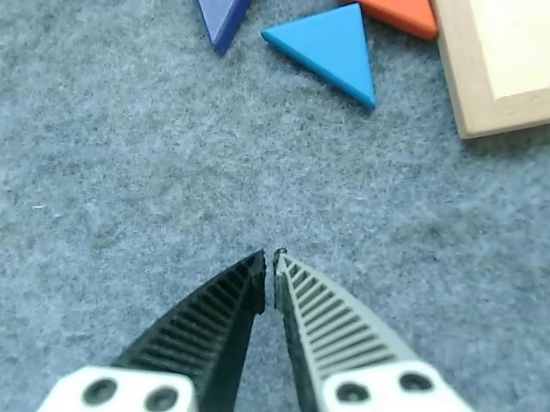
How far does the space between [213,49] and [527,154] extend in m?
0.107

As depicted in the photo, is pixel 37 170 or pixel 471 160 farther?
pixel 37 170

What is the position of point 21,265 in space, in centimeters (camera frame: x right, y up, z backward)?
(-9.3, -2.2, -14.3)

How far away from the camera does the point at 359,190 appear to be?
4.95 inches

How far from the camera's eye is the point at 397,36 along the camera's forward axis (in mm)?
127

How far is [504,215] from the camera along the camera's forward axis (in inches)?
4.67

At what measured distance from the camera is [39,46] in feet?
0.481

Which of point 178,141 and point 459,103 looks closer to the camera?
point 459,103

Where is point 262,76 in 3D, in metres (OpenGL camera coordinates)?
(-0.005, 0.044, -0.133)

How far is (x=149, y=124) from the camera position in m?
0.138

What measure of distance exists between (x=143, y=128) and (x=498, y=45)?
0.119m

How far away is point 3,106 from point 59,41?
3.3cm

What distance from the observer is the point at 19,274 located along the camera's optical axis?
0.469 ft

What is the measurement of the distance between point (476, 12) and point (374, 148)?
5.2 centimetres

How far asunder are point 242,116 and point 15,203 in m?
0.091

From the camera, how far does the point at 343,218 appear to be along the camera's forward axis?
0.126m

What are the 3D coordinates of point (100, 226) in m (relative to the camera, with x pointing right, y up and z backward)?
(-0.063, -0.008, -0.139)

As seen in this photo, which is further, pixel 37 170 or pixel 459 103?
pixel 37 170

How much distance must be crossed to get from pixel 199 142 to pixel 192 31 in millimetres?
40

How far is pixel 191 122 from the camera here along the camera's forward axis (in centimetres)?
13.6

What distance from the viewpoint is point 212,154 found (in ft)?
0.440
